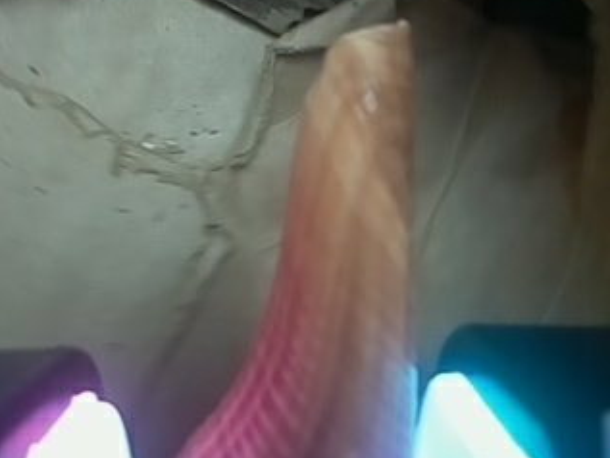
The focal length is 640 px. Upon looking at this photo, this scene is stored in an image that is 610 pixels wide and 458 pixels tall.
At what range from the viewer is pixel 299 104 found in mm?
147

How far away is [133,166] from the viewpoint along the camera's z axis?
14.4 cm

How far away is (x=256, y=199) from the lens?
0.150 metres

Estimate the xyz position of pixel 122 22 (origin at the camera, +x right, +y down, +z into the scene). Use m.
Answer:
(-0.042, -0.048, 0.140)

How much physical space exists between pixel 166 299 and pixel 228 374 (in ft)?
0.075

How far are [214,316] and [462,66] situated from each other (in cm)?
8.3

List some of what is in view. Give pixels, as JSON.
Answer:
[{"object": "shell", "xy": [322, 347]}]

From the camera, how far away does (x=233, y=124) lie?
0.149 metres

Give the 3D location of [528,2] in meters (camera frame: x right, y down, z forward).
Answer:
(0.052, -0.051, 0.145)

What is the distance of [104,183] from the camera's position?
14.3cm

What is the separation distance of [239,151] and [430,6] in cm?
5.6

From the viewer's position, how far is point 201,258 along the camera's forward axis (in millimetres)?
149

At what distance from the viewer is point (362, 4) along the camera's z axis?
0.459 ft

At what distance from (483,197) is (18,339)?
0.112 m

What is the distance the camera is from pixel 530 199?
14.6 cm
